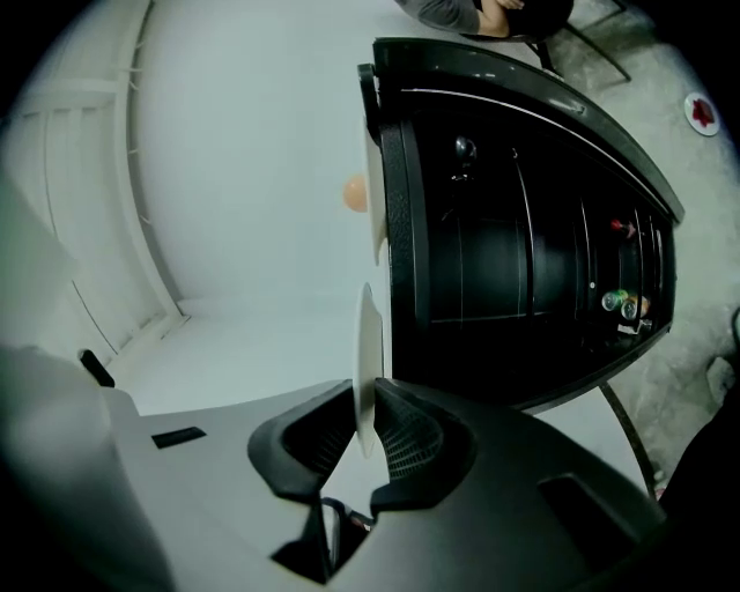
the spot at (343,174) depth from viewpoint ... 66.5 centimetres
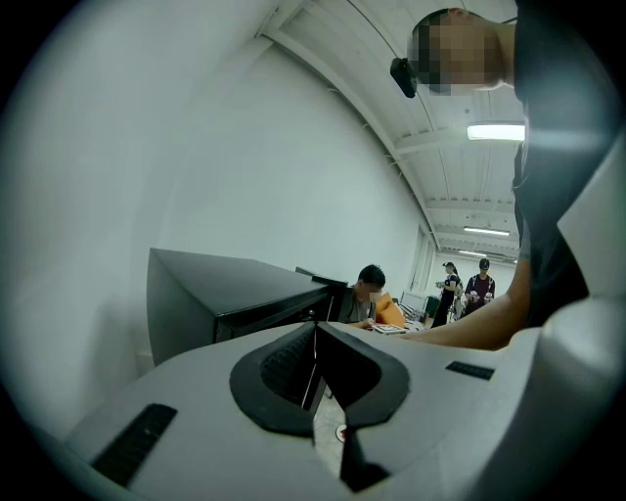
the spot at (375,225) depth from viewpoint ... 171.9 centimetres
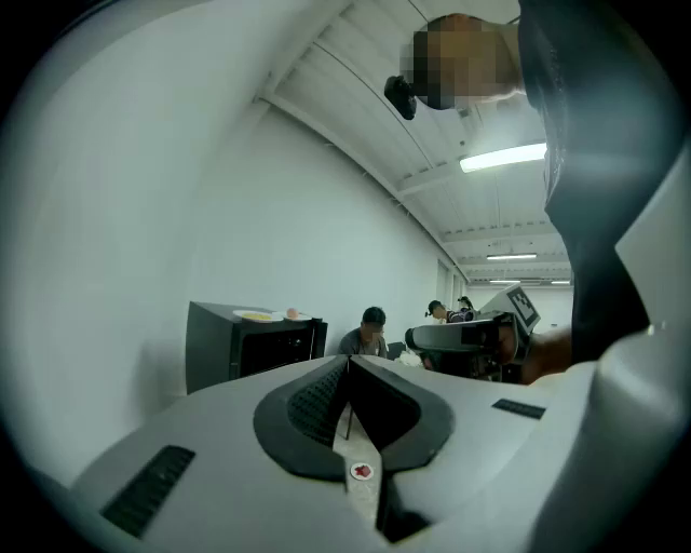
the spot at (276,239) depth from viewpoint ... 119.0 centimetres
